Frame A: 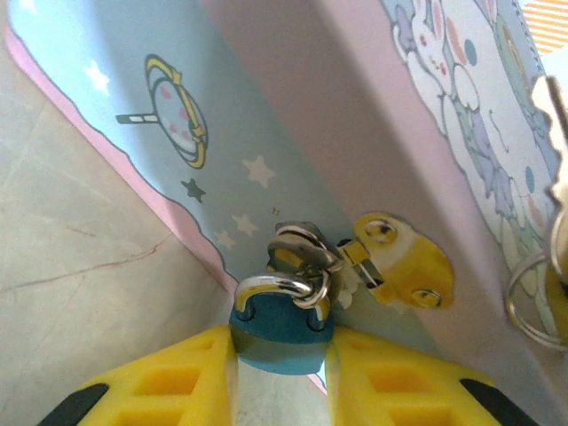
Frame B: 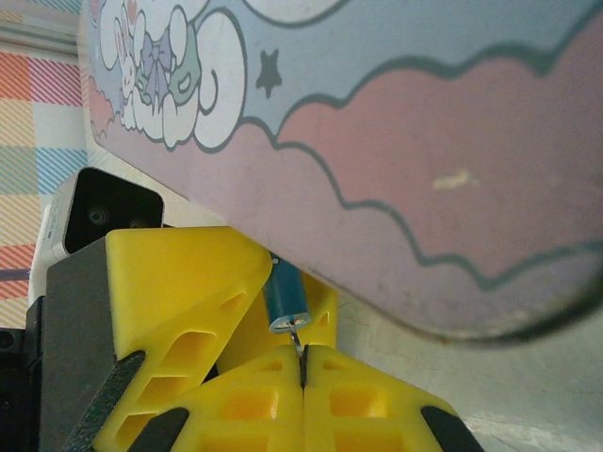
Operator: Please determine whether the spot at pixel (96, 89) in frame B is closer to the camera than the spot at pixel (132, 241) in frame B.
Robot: no
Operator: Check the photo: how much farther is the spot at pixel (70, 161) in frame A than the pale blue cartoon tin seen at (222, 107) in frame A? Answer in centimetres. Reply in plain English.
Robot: Along the optical axis, the spot at pixel (70, 161) in frame A is offset behind the pale blue cartoon tin seen at (222, 107) in frame A by 2.5 cm.
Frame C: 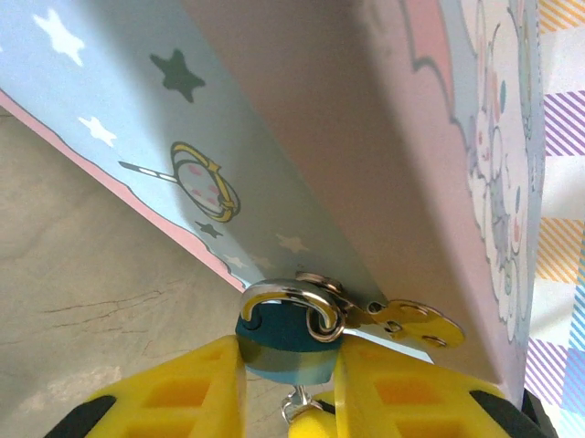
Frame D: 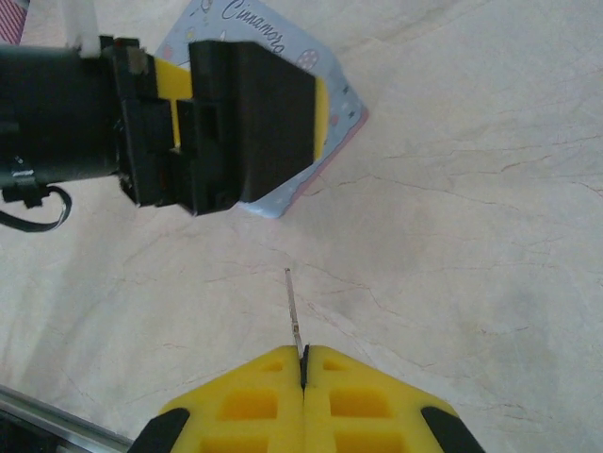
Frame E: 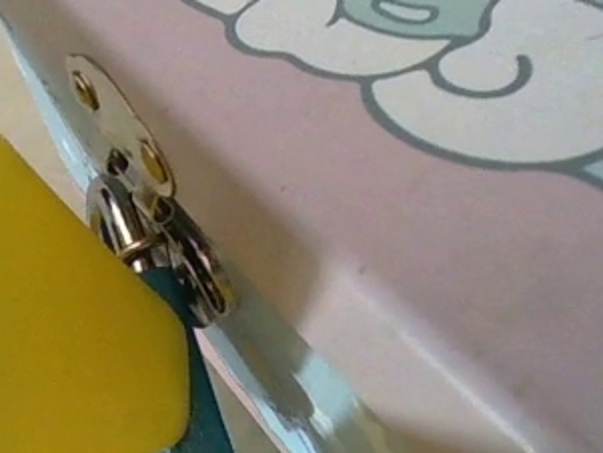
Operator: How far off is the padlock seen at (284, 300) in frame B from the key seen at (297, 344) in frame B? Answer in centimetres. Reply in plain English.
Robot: The real-world distance between the key seen at (297, 344) in frame B and the padlock seen at (284, 300) in frame B is approximately 1.2 cm.
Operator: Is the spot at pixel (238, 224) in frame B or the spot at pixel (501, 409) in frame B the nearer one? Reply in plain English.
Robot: Looking at the spot at pixel (238, 224) in frame B and the spot at pixel (501, 409) in frame B, the camera sits closer to the spot at pixel (238, 224) in frame B.
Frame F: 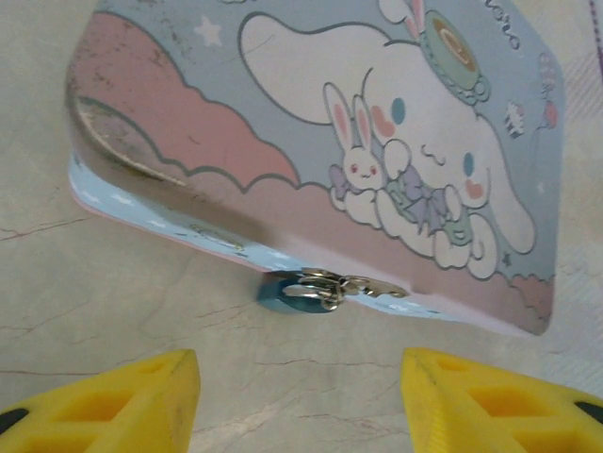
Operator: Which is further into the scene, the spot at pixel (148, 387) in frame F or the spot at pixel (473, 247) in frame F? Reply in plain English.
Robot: Comparing the spot at pixel (148, 387) in frame F with the spot at pixel (473, 247) in frame F, the object at greater depth is the spot at pixel (473, 247) in frame F.
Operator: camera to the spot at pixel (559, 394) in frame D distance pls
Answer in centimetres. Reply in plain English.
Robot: The spot at pixel (559, 394) in frame D appears at a camera distance of 20.4 cm.
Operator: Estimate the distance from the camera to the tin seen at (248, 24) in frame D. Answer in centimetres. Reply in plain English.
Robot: The tin seen at (248, 24) in frame D sits 27.5 cm from the camera.
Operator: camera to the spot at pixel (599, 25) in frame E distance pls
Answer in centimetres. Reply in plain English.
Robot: The spot at pixel (599, 25) in frame E lies at roughly 7.2 cm from the camera.
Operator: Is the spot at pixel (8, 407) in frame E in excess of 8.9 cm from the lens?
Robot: no
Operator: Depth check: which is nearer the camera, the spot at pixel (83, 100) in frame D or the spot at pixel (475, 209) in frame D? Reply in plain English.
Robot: Between the spot at pixel (83, 100) in frame D and the spot at pixel (475, 209) in frame D, the one more in the foreground is the spot at pixel (83, 100) in frame D.
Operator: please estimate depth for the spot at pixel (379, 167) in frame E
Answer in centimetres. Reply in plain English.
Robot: The camera is separated from the spot at pixel (379, 167) in frame E by 6.2 cm.
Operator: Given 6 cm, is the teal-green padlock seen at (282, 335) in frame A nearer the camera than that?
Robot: no
